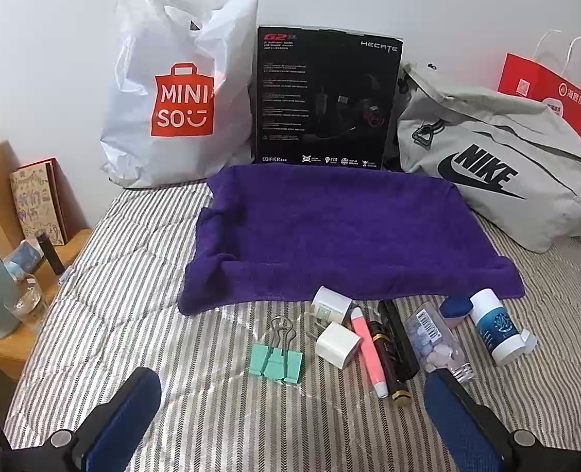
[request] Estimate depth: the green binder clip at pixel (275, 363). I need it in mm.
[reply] 237
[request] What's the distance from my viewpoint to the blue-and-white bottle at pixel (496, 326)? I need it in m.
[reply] 0.244
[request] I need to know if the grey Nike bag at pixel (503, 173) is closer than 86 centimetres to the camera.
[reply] Yes
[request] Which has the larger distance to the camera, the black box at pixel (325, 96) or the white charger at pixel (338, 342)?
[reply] black box
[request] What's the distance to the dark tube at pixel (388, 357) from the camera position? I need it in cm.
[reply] 23.6
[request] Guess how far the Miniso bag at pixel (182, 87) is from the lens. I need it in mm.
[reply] 361
